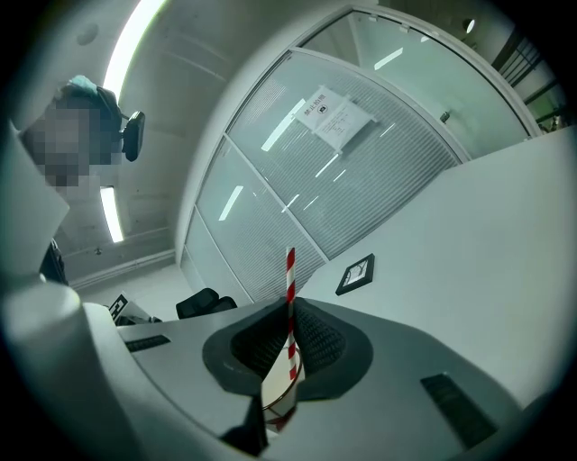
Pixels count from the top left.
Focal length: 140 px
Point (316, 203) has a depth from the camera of 3.0 feet.
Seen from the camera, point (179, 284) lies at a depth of 8.2 feet.
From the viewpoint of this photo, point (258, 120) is 3.2 feet away.
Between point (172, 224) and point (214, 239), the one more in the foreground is point (214, 239).
